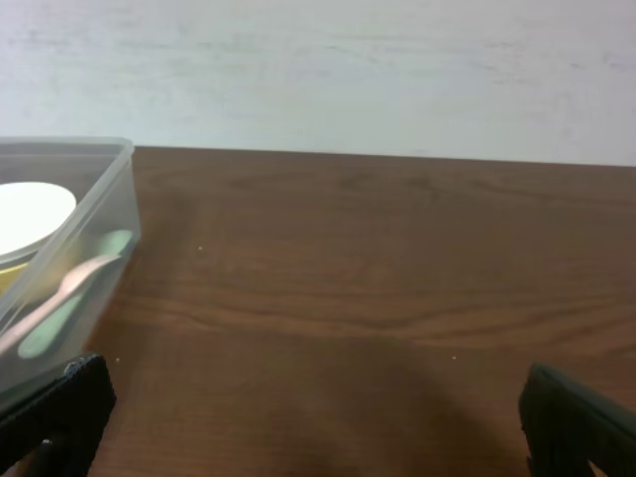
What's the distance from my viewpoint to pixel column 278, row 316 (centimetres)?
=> Looks like 34.3 centimetres.
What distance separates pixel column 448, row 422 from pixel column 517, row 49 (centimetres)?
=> 42.4 centimetres
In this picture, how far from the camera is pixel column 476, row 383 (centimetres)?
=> It's about 29.4 centimetres away.
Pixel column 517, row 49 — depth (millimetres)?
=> Looks like 491 millimetres.
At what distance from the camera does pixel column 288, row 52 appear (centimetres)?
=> Its depth is about 51.6 centimetres.
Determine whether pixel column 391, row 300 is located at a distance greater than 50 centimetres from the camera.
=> no
